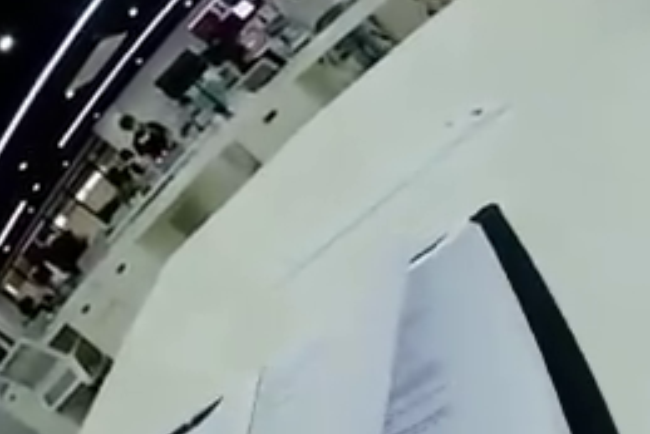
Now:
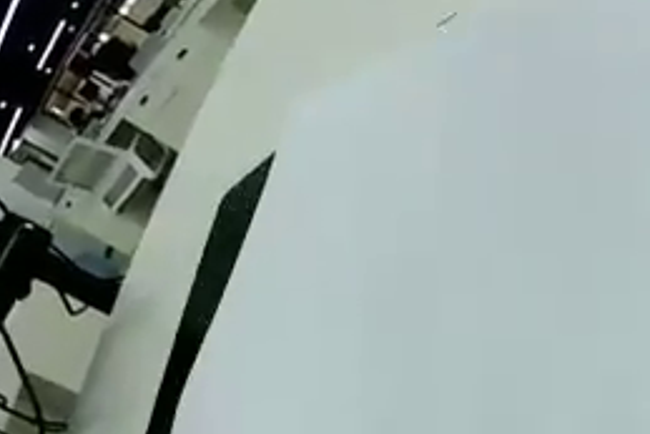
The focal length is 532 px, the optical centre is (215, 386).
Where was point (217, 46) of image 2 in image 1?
[149, 268]
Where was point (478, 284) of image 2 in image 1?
out of view
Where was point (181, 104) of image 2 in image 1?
[118, 316]
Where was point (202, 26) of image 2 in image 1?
[139, 243]
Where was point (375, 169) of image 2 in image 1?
out of view
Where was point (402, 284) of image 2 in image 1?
out of view
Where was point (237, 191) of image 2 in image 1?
out of view
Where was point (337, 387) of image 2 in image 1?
out of view
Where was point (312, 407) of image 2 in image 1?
out of view
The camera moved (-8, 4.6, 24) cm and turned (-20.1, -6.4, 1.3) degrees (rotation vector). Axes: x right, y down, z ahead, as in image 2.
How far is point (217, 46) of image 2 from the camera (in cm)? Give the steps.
Match in image 1: (149, 268)
Lens distortion: too large to triangulate
Depth ≈ 209.6 cm
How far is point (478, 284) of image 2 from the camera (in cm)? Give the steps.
Match in image 1: out of view, so can't triangulate
Depth ≈ 12.7 cm
